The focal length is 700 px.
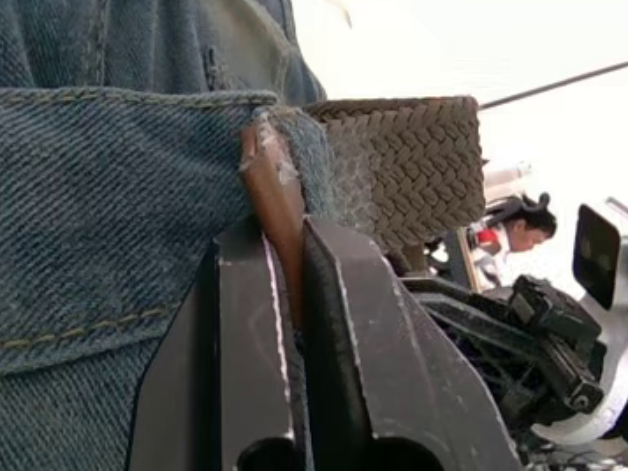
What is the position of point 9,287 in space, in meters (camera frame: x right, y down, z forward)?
(-0.042, 0.007, 0.092)

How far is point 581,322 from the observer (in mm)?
301

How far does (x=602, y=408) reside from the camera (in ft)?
1.019

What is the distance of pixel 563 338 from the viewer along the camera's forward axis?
1.001ft

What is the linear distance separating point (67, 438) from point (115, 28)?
0.095 m

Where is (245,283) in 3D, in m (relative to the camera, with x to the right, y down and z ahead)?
(-0.008, 0.005, 0.076)

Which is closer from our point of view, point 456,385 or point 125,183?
point 456,385

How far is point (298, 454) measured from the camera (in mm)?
62

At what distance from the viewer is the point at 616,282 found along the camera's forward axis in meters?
0.296

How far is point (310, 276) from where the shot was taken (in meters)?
0.083

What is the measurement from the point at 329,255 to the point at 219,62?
153mm

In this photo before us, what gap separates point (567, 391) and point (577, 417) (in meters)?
0.027

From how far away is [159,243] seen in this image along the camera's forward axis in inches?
4.31

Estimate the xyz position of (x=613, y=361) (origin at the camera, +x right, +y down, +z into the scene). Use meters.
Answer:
(0.123, 0.052, 0.308)

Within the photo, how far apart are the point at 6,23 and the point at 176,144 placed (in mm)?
35

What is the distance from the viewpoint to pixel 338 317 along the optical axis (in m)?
0.072

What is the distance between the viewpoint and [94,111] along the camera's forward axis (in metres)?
0.110
